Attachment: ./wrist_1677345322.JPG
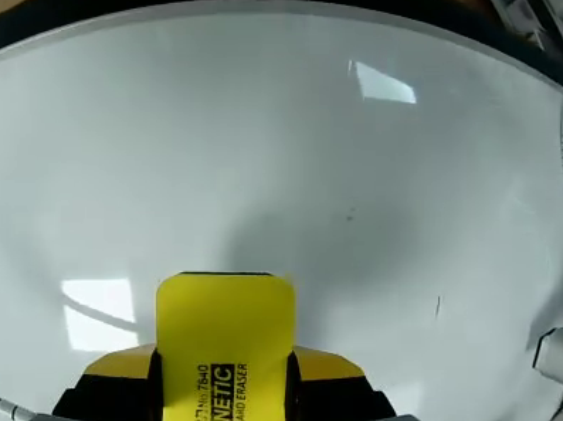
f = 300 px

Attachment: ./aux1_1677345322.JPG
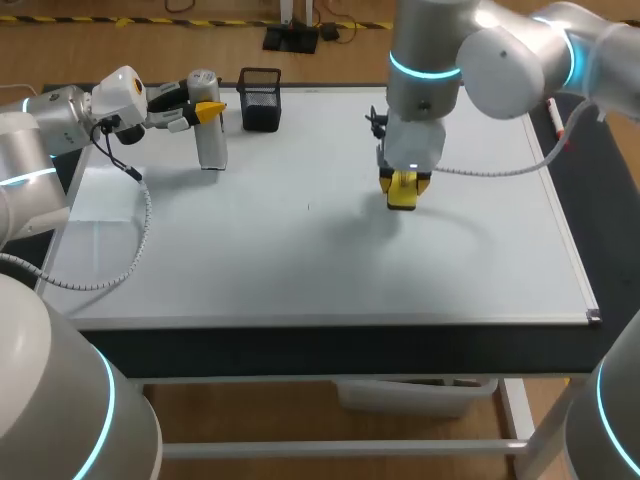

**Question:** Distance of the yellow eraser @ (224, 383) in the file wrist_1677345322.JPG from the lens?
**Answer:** 8.3 centimetres.

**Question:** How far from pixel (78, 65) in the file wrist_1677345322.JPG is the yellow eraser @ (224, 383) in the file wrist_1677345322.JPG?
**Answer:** 21.6 centimetres

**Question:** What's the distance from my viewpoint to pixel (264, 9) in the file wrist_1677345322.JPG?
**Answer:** Somewhere near 18.8 centimetres.

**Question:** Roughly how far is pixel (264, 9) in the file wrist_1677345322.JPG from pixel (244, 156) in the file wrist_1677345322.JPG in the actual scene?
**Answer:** About 12.0 centimetres, straight-line.

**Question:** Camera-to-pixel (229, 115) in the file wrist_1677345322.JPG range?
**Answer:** It's 17.7 centimetres away.

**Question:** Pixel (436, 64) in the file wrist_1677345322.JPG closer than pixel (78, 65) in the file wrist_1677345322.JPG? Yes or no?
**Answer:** no

